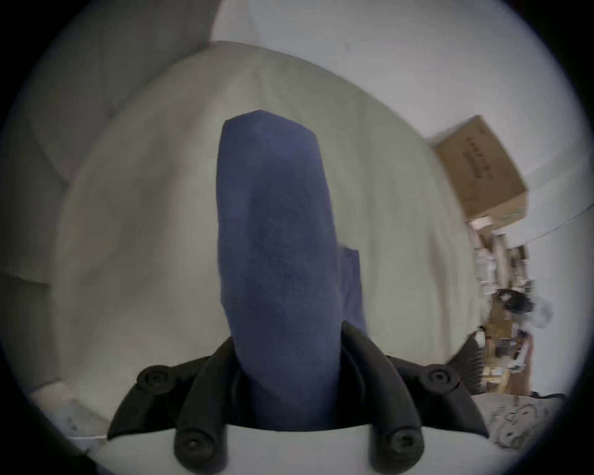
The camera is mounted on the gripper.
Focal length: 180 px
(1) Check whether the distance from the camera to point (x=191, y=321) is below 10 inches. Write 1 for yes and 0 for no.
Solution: 1
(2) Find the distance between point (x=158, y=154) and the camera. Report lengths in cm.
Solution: approximately 18.5 centimeters
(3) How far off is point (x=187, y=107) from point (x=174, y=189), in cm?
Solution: approximately 18.9 centimeters
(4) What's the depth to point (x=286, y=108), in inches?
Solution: approximately 12.7 inches
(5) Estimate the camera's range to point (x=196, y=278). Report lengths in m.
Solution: approximately 0.171 meters
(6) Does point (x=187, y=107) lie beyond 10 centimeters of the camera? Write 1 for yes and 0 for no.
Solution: 1
